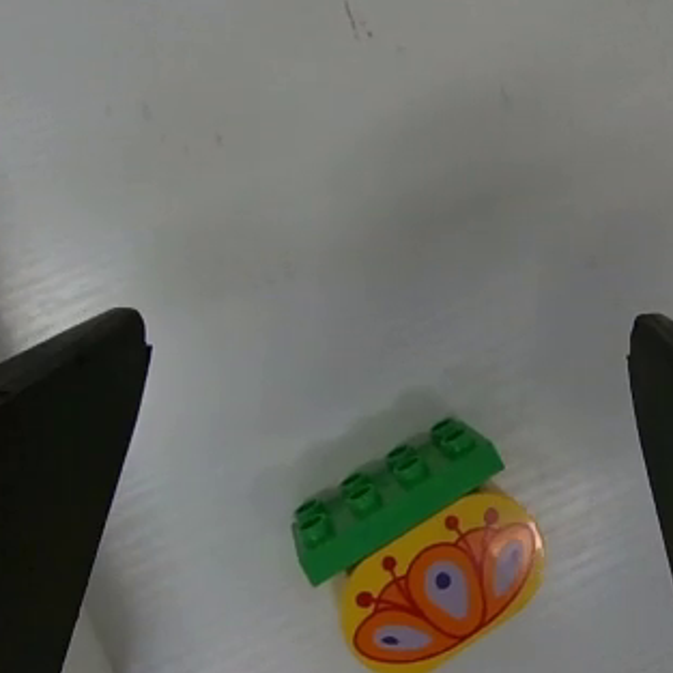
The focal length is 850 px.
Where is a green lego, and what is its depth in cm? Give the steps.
Pixel: (342, 525)
Edges: (297, 553), (484, 438)
Span in the image = √((484 - 297)² + (553 - 438)²) = 220 px
Actual span ≈ 6.2 cm
Depth = focal length · actual span / span in the image = 850 · 6.2 / 220 = 24.0 cm
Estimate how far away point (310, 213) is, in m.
0.264
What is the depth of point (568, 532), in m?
0.279
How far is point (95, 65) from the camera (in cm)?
25.2
